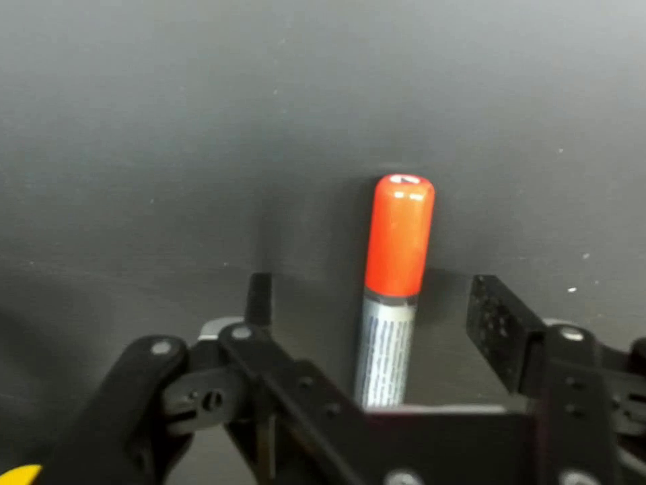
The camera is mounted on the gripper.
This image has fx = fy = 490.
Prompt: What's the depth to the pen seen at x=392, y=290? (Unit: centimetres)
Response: 16 centimetres

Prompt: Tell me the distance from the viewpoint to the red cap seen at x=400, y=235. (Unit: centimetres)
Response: 16 centimetres

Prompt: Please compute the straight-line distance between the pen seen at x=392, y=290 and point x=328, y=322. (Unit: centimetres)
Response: 3 centimetres

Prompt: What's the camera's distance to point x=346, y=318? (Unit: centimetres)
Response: 18 centimetres

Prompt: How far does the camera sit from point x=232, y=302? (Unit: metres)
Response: 0.18 metres

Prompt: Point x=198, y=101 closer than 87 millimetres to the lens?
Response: no

